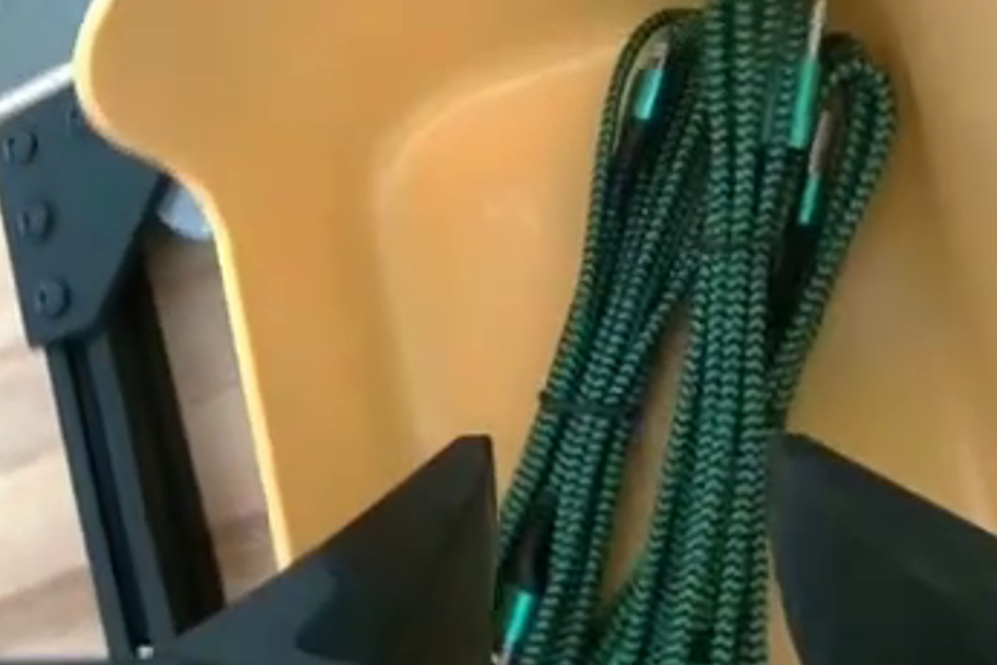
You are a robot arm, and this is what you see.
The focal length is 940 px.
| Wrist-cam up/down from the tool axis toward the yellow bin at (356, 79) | up |
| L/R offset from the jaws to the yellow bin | left: 0.05 meters |
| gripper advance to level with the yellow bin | 0.11 meters |
